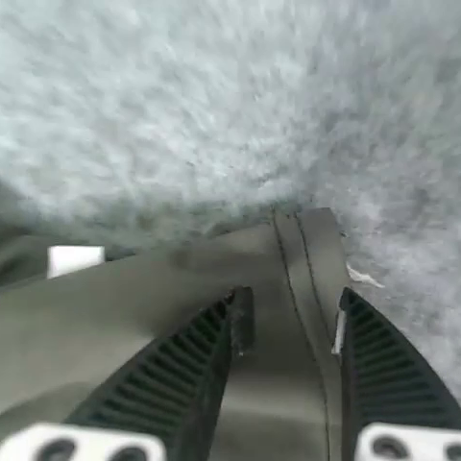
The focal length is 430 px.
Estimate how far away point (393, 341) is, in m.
0.106
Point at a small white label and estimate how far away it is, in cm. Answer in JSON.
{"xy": [74, 259], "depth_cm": 14.1}
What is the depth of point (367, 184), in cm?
13.3
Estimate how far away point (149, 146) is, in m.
0.130
